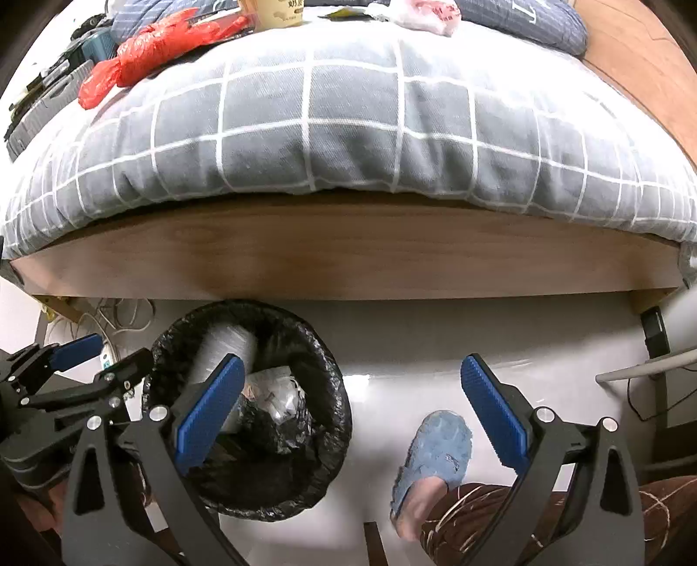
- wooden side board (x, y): x=348, y=257
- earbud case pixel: not in view
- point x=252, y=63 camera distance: 0.104 metres
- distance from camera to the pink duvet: pink duvet not visible
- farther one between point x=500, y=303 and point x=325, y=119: point x=500, y=303
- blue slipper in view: yes
